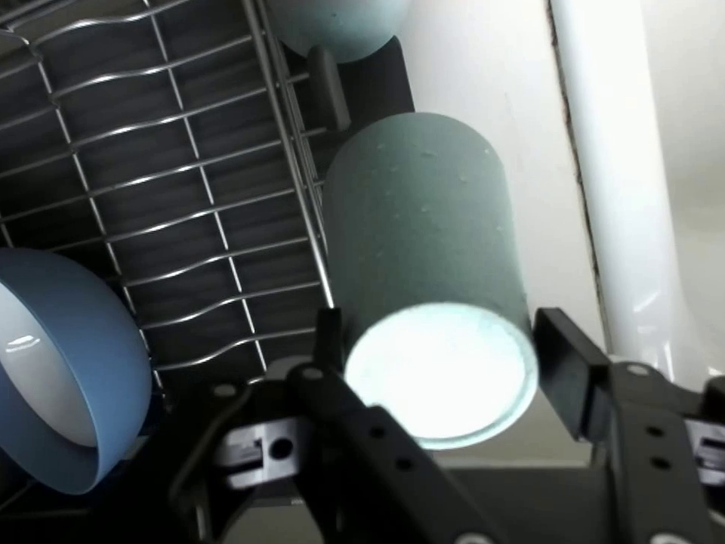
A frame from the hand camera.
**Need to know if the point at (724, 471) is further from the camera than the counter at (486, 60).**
Nope.

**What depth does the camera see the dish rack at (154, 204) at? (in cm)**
36.9 centimetres.

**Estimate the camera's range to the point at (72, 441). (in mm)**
400 millimetres.

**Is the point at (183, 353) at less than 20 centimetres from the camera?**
Nope.

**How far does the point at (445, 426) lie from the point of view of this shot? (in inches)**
6.5 inches.

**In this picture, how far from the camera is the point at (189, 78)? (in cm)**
34.0 centimetres.

